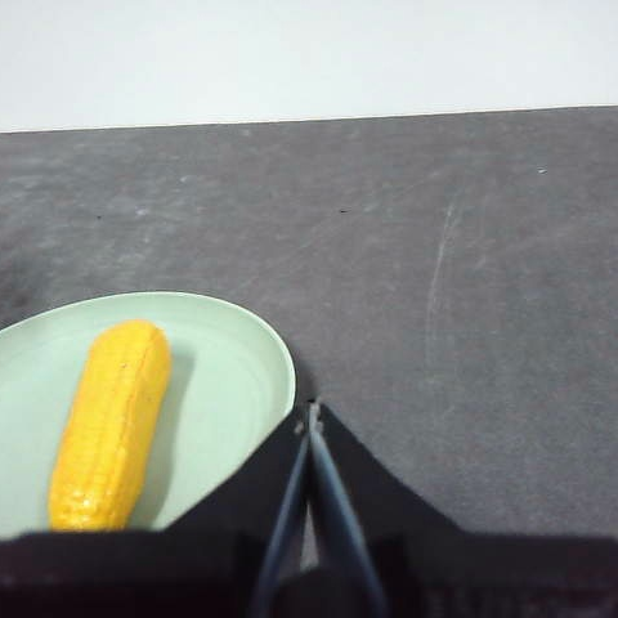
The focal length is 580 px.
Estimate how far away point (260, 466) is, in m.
0.098
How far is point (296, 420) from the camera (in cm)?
11.8
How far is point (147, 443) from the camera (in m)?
0.268
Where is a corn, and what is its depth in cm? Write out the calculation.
Position in the image: (115, 425)
Opposite edges: (68, 416), (153, 438)
Size in the image = sqrt((153 - 68)**2 + (438 - 416)**2) = 88 px
Physical size ~ 3.9 cm
Depth = focal length * physical size / size in the image = 580 * 3.9 / 88 = 25.7 cm
